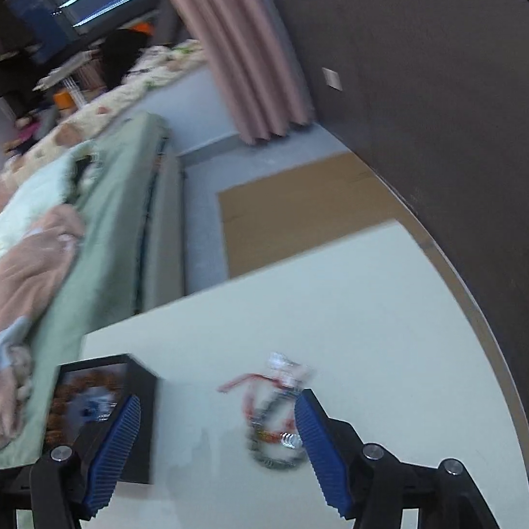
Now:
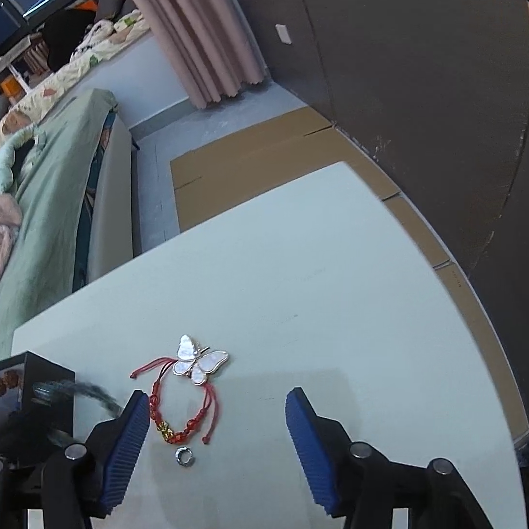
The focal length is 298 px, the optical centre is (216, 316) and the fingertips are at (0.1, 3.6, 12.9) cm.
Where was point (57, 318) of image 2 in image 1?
[133, 330]
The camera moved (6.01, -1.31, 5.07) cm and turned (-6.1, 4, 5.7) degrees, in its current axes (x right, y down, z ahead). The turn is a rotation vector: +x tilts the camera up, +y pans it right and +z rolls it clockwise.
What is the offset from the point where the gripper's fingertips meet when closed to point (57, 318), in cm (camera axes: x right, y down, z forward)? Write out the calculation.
In image 1: (133, 330)
Lens distortion: too large to triangulate
Depth by eye ≈ 30.9 cm
Right of the camera ≈ -18.3 cm
Down from the camera ≈ 0.2 cm
Offset = (right, down, depth) - fingertips = (-18.3, 0.2, 30.9) - (0.1, 3.6, 12.9) = (-18.4, -3.4, 18.0) cm
Is that point where the fingertips would close? no
